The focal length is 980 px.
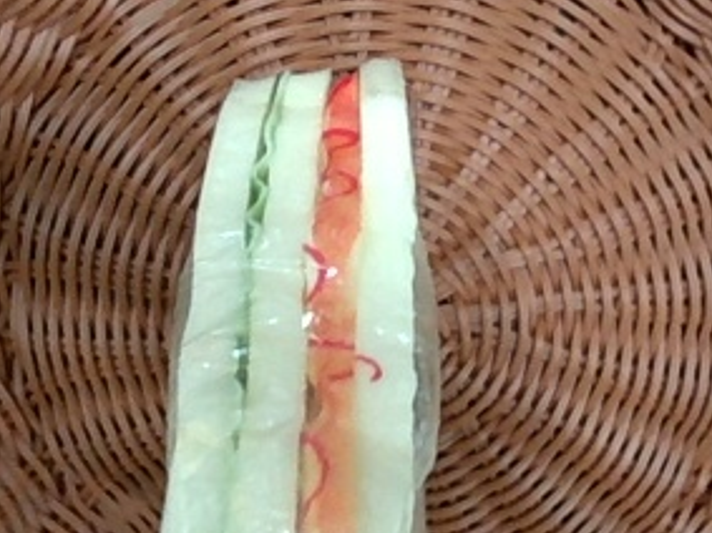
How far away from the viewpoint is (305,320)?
20.5 cm

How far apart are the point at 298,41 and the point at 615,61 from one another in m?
0.086

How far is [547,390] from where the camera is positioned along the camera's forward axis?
0.276 metres

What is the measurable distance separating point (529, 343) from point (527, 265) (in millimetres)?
22

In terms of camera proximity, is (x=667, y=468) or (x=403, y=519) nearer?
(x=403, y=519)

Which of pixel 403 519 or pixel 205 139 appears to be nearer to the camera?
pixel 403 519

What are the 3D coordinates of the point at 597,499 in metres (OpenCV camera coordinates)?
(0.070, 0.068, 0.282)

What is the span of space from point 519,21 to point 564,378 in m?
0.099

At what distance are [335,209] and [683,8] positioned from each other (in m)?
0.111

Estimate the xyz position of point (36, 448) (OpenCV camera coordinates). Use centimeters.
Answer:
(-9.5, 5.4, 28.9)

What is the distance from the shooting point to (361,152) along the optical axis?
0.229 meters

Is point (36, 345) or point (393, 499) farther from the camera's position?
point (36, 345)

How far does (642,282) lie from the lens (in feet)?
0.883

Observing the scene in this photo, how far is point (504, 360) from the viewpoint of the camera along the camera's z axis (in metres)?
0.275

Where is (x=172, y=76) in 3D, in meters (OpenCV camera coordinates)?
(-0.050, -0.052, 0.268)

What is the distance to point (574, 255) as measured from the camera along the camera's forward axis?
26.8 cm

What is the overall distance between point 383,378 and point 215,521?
4.4 cm

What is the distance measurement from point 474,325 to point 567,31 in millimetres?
84

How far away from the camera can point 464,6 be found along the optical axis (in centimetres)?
26.2

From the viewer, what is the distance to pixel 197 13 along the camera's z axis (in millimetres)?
266

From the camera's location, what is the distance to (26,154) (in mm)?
274
